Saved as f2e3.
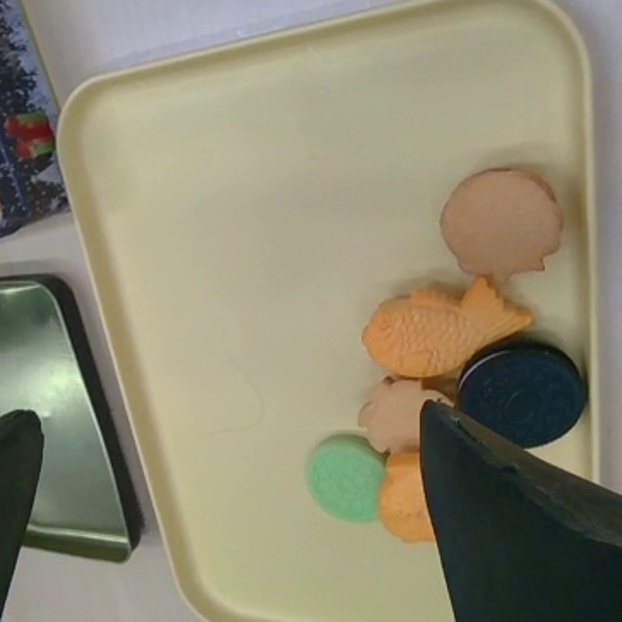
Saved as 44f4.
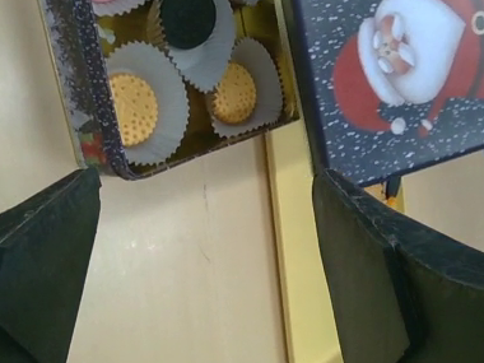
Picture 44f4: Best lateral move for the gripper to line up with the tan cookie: left.
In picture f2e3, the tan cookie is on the right.
